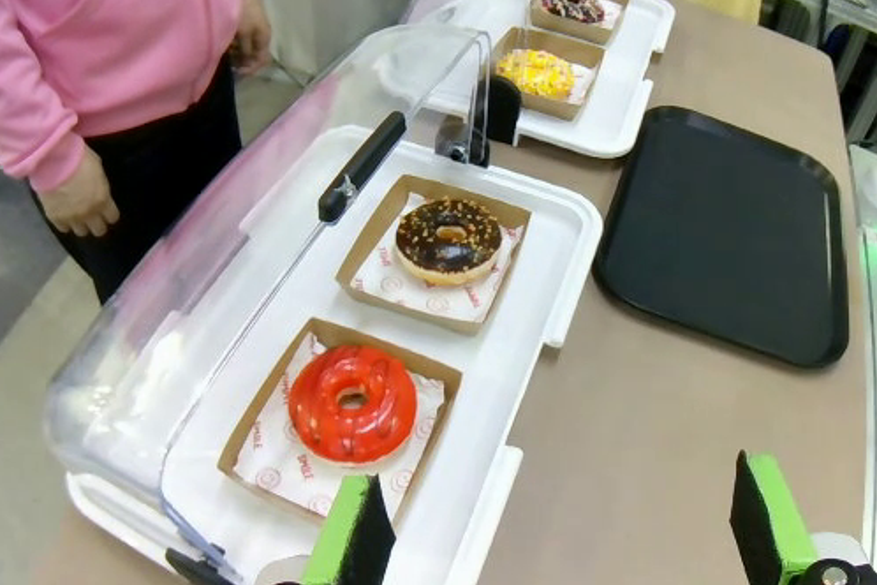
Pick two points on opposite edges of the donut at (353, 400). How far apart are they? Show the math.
Physical size ≈ 8.9 cm
Edge pixels: (289, 405), (414, 405)
Apparent size = 414 - 289 = 125 px
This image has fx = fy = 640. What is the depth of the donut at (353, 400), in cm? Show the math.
Depth = focal length × physical size / apparent size = 640 × 8.9 / 125 = 45.6 cm
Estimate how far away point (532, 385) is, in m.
0.509
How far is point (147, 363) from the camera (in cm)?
28.5
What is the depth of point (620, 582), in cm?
41.3
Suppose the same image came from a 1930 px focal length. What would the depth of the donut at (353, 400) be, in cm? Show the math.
Depth = focal length × physical size / apparent size = 1930 × 8.9 / 125 = 137.4 cm
